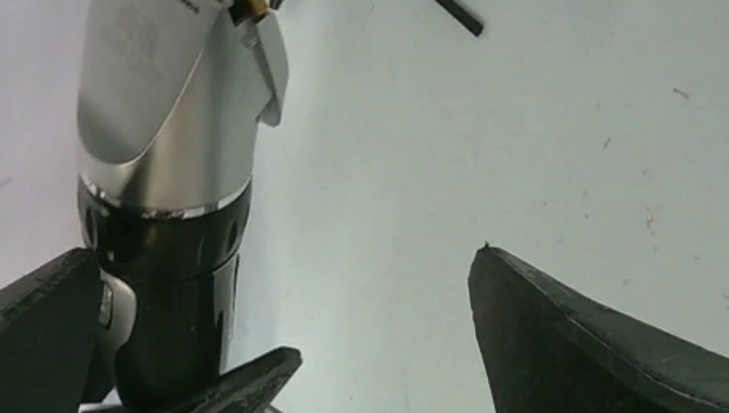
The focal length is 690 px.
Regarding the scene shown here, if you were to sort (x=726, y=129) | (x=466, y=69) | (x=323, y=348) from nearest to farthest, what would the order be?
(x=726, y=129)
(x=466, y=69)
(x=323, y=348)

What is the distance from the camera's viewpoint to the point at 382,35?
0.427 m

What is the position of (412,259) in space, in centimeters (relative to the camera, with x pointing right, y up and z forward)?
(2.7, -3.1, 41.2)

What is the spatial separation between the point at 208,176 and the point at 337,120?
0.322m

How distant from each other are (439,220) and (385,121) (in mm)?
74

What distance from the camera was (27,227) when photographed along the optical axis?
2.342 ft

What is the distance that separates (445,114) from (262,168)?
18.4cm

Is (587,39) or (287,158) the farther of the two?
(287,158)

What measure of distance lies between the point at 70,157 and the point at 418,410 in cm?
51.3

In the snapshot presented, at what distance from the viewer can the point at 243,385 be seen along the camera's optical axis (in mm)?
194

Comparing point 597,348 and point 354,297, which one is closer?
point 597,348

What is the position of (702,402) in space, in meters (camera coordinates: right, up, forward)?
(0.034, -0.020, 0.075)

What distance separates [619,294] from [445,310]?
0.333 feet

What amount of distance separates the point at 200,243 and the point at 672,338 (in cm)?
9.6

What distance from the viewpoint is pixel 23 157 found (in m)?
0.698

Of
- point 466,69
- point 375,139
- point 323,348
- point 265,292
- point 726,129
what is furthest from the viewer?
point 265,292

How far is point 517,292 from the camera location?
0.415 ft

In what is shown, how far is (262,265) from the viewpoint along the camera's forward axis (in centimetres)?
52.7

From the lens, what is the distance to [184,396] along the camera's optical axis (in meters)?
0.188

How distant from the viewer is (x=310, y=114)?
480mm

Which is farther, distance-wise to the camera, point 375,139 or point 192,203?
point 375,139

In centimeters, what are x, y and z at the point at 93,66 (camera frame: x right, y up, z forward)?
(-5.6, 2.9, 13.5)

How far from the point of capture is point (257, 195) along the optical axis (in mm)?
531
